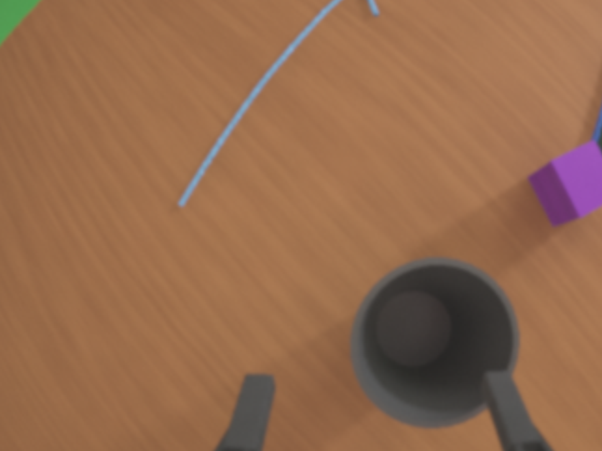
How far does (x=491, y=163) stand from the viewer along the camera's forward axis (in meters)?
0.238

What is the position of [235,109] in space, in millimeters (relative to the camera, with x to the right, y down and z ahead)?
(-44, -77, 267)

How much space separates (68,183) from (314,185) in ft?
0.608

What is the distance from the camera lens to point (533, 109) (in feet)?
0.788

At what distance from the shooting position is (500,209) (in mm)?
233

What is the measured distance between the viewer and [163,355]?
0.813 feet

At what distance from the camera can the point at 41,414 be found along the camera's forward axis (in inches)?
10.04

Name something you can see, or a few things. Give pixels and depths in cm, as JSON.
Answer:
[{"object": "cup", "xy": [433, 341], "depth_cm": 22.2}, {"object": "cube", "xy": [574, 185], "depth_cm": 19.4}]

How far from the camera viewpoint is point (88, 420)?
0.816 ft

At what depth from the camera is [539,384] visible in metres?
0.212

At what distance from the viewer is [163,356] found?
0.248m

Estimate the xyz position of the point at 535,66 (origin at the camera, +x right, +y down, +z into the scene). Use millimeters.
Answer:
(159, -119, 245)
